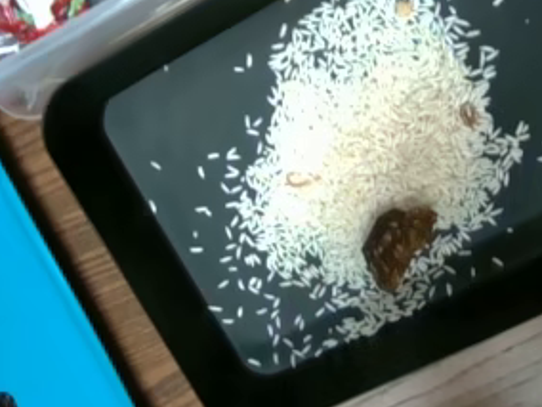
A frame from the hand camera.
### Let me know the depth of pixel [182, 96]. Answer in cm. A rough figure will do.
31

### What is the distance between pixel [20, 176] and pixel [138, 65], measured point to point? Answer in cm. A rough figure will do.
9

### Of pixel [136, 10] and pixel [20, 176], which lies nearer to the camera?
pixel [136, 10]

